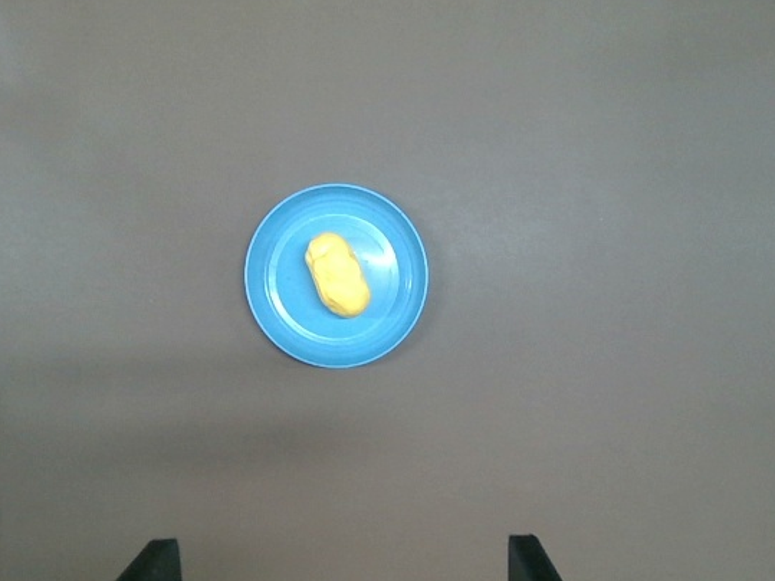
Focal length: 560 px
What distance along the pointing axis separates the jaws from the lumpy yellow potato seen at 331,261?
Looks like 417 mm.
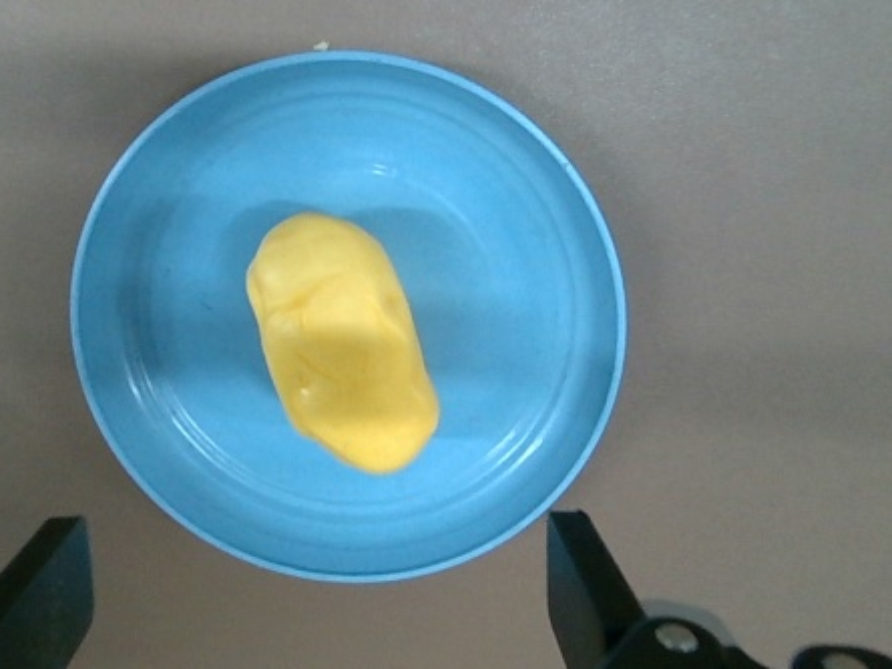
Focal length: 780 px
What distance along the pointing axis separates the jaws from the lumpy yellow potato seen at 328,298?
Looks like 83 mm.
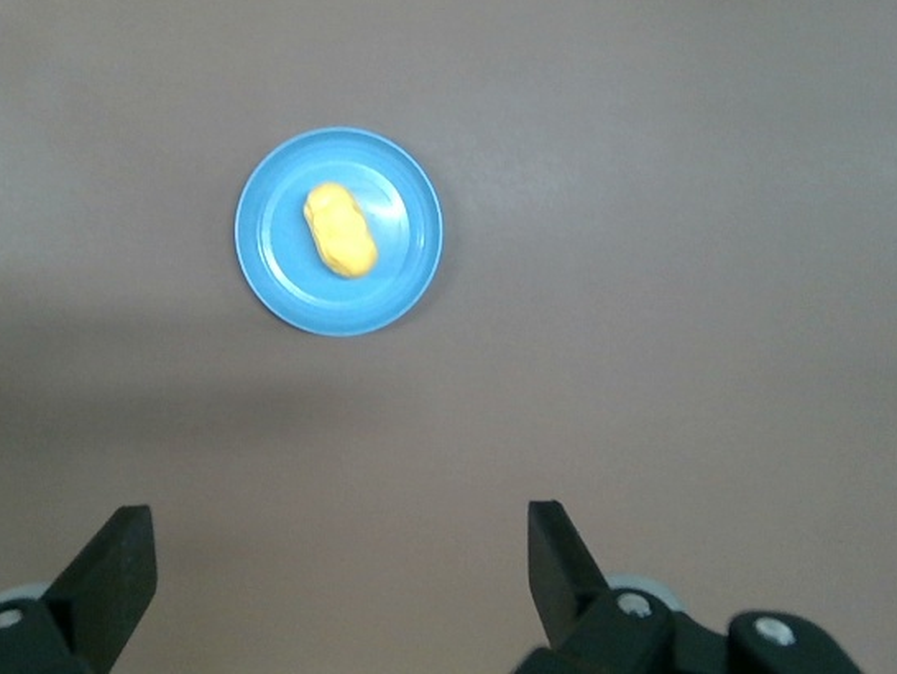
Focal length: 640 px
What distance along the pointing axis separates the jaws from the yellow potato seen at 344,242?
Looks like 417 mm.
